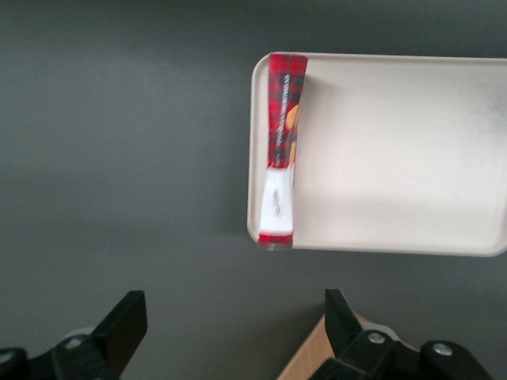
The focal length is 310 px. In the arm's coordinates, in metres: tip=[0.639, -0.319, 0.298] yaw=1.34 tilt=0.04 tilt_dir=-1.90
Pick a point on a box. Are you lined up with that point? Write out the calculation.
Box: pixel (281, 151)
Going straight down, the gripper lands at: (255, 198)
Gap right in the image ≈ 0.034 m
Gap up in the image ≈ 0.070 m
Image right, in the arm's axes = (cos(yaw), sin(yaw)) = (cos(1.34), sin(1.34)) = (0.229, 0.973)
Image up, in the arm's axes = (-sin(yaw), cos(yaw)) = (-0.973, 0.229)
Move = gap right × image right + gap up × image up = 0.034 × (0.229, 0.973) + 0.070 × (-0.973, 0.229) = (-0.060, 0.049) m
Goal = tip + move = (0.639, -0.319) + (-0.060, 0.049) = (0.579, -0.270) m
Length of the move = √((-0.060)² + 0.049²) = 0.077 m
Lined up (within 0.02 m)? 0.077 ≥ 0.02, so no
